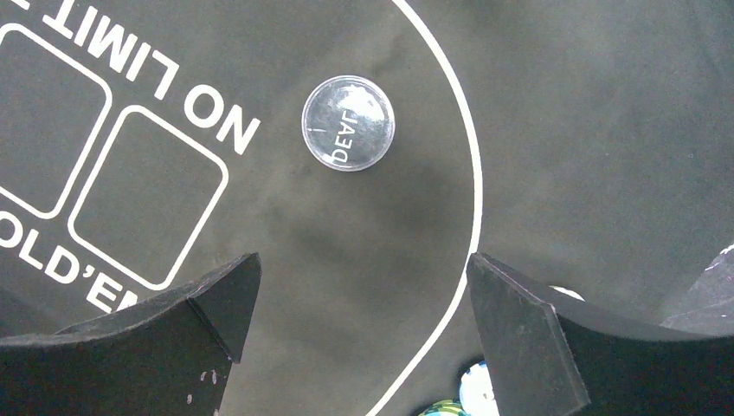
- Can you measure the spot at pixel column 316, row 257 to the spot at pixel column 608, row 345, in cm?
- 17.2 cm
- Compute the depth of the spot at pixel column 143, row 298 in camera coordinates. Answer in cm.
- 23.1 cm
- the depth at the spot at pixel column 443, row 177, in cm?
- 20.5 cm
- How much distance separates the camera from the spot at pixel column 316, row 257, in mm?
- 219 mm
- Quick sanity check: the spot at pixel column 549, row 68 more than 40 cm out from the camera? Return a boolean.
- false
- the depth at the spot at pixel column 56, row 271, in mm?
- 232 mm
